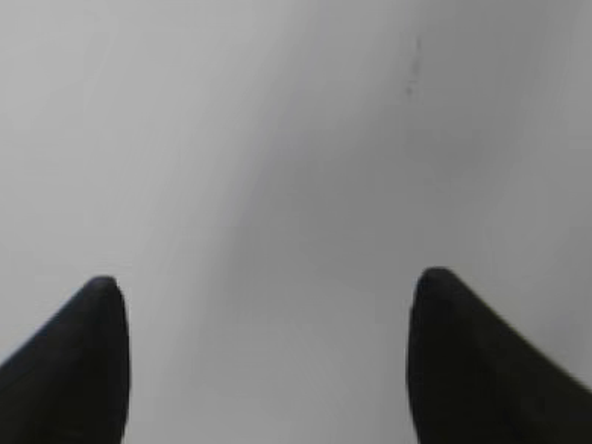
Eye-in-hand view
Checking: how far is the desk at column 264, row 295 from my camera right now, in centimetres?
Answer:
24.2
Estimate, in the real 3D scene, the distance from the spot at pixel column 383, row 309 to the desk at column 264, row 295. (Unit: centimetres)
Answer:
3.9
depth of the spot at pixel column 383, row 309
(Unit: centimetres)
Answer:
24.7
Camera distance of the spot at pixel column 469, row 155, in centimetres?
Answer:
23.5
The spot at pixel column 44, row 102 and the spot at pixel column 58, row 374: which of them is farther from the lens?
Answer:
spot at pixel column 44, row 102
The spot at pixel column 195, row 388 — depth, in centimetres?
Answer:
24.9
distance camera the spot at pixel column 214, row 142
(Unit: centimetres)
Answer:
22.6
How far is it from the spot at pixel column 214, row 142 over to the spot at pixel column 278, row 263, in centimetres?
Answer:
4.4
